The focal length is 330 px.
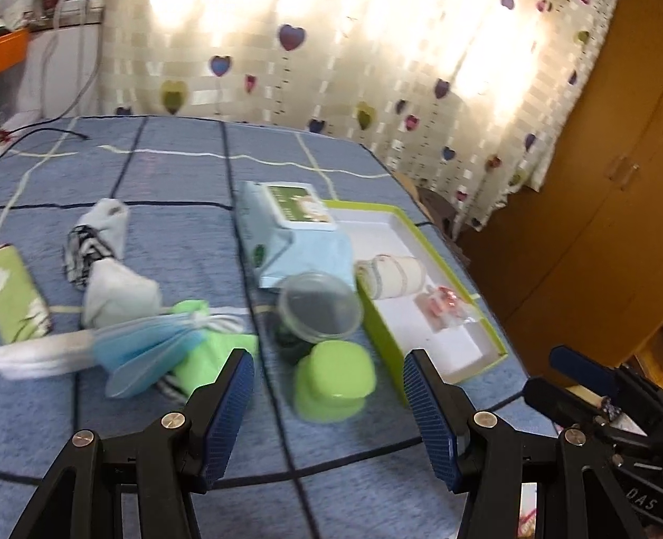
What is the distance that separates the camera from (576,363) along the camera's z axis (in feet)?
0.546

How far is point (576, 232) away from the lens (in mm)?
823

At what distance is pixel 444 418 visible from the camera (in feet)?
0.253

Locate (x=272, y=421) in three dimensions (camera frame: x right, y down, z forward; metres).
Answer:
(-0.047, 0.120, 0.234)

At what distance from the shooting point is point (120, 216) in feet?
0.924

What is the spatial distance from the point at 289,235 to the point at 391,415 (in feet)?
0.631

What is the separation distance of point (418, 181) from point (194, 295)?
0.931 metres

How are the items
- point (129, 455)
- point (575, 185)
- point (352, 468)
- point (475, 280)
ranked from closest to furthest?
1. point (129, 455)
2. point (352, 468)
3. point (575, 185)
4. point (475, 280)

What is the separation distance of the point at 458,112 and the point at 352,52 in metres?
0.419

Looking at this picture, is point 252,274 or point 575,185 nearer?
point 252,274

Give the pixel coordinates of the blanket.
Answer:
[64, 426]

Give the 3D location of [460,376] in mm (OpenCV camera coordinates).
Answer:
(146, 120, 332)

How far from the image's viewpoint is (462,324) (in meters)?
0.364

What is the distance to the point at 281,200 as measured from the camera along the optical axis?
333 mm

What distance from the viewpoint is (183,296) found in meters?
0.286

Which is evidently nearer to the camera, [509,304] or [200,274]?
[200,274]

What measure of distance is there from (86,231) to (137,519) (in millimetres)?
231

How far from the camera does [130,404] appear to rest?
197 millimetres
